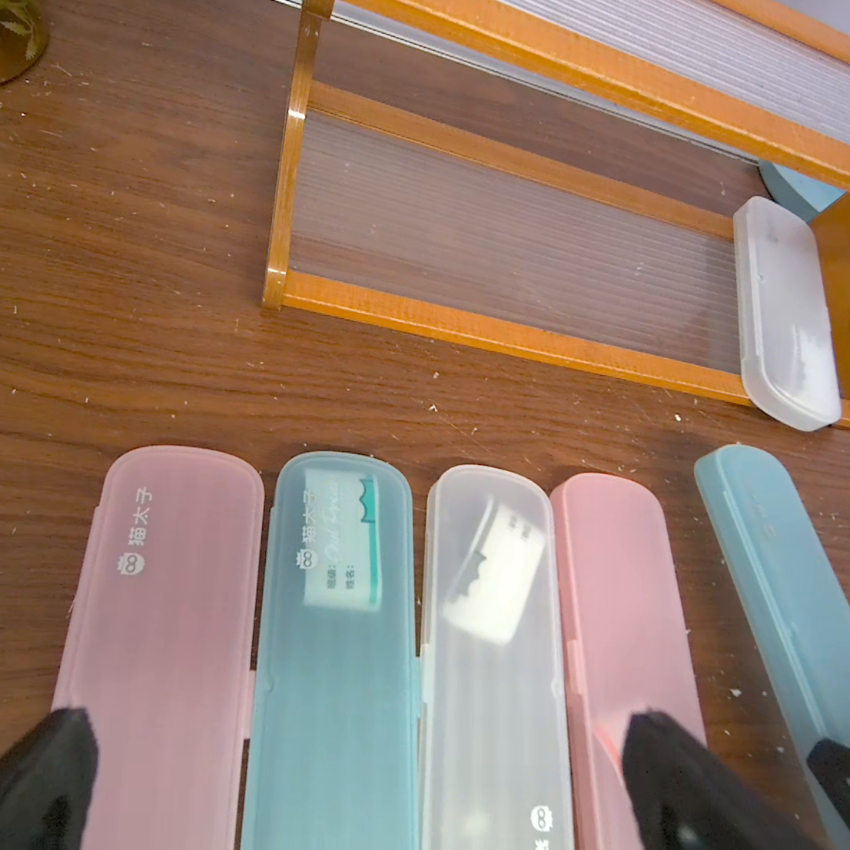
how to center the jaws on the teal pencil case at pixel (330, 768)? left or right, up or down, how much
Measure in centimeters. Roughly is fine.
left by 2, down by 13
how to center the jaws on the frosted case at pixel (494, 739)? left or right, up or down, how much
Measure in centimeters. Roughly is fine.
right by 6, down by 15
Estimate how much forward motion is left before the fingertips draw level with the pink pencil case at pixel (628, 655). Measure in centimeters. Roughly is fine.
14
Determine the axial distance between the fingertips and the teal pencil case at pixel (330, 768). Measure in centimeters. Roughly is fine.
7
